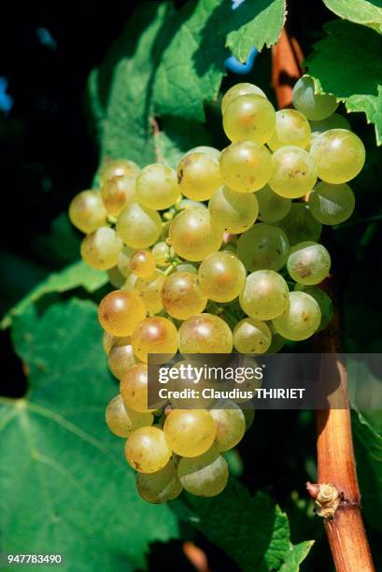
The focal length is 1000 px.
Of the green leaf at <247, 528> and the yellow grape at <190, 432>, the one with the larger depth is the green leaf.
Looking at the bunch of grapes and pixel <309, 457>, the one further back is pixel <309, 457>.
As far as I can tell, pixel <235, 420> is 29.0 cm from the camera.
The 3D distance between the green leaf at <247, 528> and the bunch of grapes at <215, 267> comes to 9.8 cm.
The range offset of pixel <169, 41> beyond the green grape at <205, 335> is 9.8 cm.
Pixel <153, 68> has a depth from the camera of 39.1 cm.
